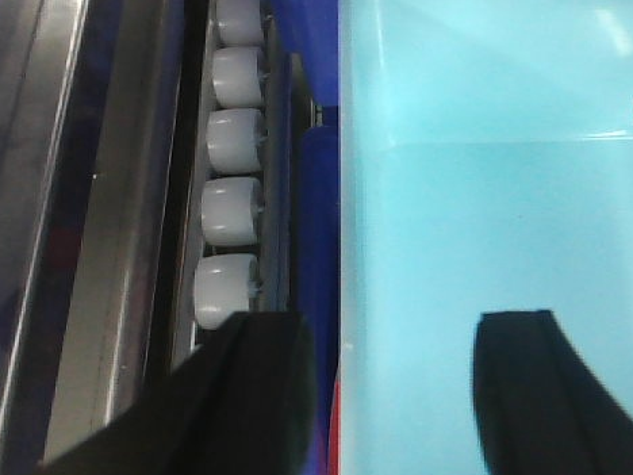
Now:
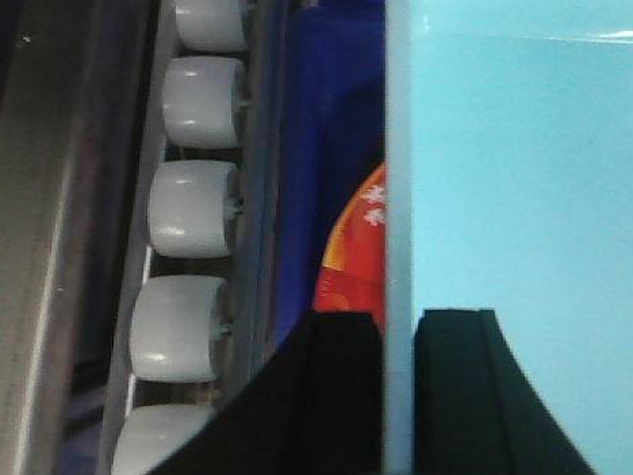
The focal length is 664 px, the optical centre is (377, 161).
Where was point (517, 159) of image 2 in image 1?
[475, 235]
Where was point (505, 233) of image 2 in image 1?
[469, 292]
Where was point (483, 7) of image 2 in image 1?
[443, 125]
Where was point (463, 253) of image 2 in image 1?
[439, 309]
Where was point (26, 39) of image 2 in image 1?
[107, 171]
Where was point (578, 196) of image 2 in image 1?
[522, 260]
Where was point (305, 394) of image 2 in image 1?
on the gripper
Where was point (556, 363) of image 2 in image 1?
hidden
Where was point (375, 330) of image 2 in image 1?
on the gripper
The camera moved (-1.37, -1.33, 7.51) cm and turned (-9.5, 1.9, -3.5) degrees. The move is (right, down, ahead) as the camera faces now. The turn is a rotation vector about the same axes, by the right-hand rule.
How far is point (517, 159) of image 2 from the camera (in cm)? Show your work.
Match in image 1: (475, 235)
Lens distortion: small
Without the rotation = (475, 235) rotated by (9.5, -1.9, 3.5) degrees = (451, 130)
Parallax in x = 451 - 517 = -66 px
Pixels from centre = 451 - 377 = 74 px
Depth = (focal length · move right - pixels from centre · move ahead) / parallax = (664 · (-1.37) - 74 · 7.51) / (-66) = (-909.68 - 555.74) / (-66) = -1465.42 / (-66) = 22.2 cm
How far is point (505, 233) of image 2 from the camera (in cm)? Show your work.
Match in image 1: (469, 292)
Lens distortion: small
Without the rotation = (469, 292) rotated by (9.5, -1.9, 3.5) degrees = (440, 185)
Parallax in x = 440 - 505 = -65 px
Pixels from centre = 440 - 377 = 63 px
Depth = (focal length · move right - pixels from centre · move ahead) / parallax = (664 · (-1.37) - 63 · 7.51) / (-65) = (-909.68 - 473.13) / (-65) = -1382.81 / (-65) = 21.3 cm
